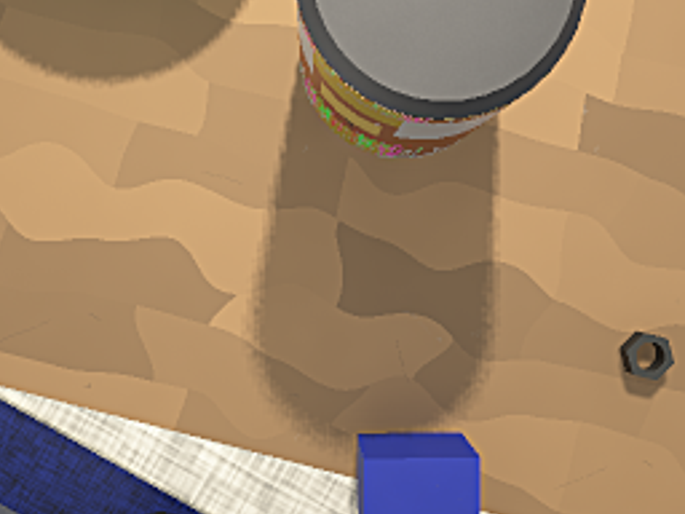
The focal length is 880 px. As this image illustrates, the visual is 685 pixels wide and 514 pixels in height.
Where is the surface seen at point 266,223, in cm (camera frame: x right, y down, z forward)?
(-2.8, -1.2, 32.6)

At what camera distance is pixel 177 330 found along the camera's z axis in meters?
0.325

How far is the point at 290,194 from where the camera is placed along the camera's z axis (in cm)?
32.6

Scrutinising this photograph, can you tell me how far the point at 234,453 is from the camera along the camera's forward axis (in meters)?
0.327

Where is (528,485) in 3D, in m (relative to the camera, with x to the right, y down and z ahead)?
(0.070, 0.087, 0.331)

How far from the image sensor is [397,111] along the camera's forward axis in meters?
0.220

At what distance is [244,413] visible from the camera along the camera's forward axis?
0.327m

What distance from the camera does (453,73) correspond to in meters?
0.217

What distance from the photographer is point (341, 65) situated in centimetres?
21.8

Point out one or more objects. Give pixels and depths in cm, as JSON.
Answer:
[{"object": "block", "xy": [418, 483], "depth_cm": 29.0}, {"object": "nut", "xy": [656, 365], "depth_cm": 32.7}]

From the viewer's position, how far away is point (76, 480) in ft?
3.261
